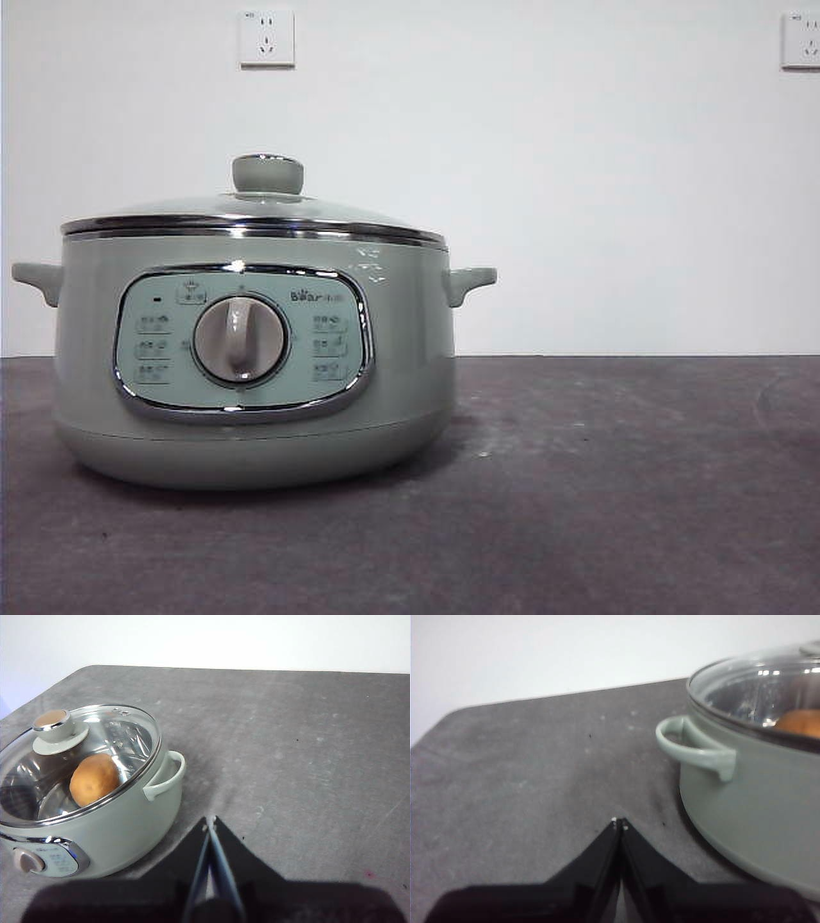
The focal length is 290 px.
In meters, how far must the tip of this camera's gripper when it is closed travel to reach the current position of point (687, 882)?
0.06

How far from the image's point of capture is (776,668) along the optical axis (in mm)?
316

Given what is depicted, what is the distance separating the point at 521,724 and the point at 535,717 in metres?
0.04

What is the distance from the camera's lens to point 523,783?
16.22 inches

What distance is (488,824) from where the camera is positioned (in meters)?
0.34

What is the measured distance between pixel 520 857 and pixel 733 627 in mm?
716

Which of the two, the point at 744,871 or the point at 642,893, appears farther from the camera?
the point at 744,871

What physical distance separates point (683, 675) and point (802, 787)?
0.65 m

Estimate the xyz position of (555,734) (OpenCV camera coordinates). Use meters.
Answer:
(-0.119, -0.064, 0.538)

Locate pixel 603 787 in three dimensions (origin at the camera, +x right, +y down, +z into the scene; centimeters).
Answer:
(-2.2, 2.4, 38.3)

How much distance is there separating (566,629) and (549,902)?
0.72 metres

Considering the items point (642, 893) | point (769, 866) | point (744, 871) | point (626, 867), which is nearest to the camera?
point (642, 893)

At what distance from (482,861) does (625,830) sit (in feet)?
0.79

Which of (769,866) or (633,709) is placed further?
(633,709)

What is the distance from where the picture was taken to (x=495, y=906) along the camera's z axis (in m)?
0.05

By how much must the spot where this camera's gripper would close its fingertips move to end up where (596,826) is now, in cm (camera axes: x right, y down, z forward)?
(-2.6, 3.6, 19.1)

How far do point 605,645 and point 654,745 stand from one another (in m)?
0.37

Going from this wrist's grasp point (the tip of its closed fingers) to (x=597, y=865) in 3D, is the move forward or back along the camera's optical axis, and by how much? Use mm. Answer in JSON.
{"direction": "back", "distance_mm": 44}

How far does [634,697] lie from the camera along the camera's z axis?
65.9 cm

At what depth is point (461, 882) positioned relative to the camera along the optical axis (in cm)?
27.9

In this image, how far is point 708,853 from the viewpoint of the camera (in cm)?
27.6

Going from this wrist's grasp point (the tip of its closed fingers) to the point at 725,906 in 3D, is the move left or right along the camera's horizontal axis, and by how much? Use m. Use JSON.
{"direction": "right", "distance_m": 0.019}

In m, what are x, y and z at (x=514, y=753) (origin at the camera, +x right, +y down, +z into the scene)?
(-0.178, -0.027, 0.492)

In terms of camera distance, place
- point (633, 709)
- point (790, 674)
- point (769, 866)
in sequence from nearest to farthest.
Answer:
point (769, 866), point (790, 674), point (633, 709)

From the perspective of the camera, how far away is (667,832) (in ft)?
1.00

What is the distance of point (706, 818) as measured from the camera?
0.807 feet

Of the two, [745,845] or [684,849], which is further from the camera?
[684,849]
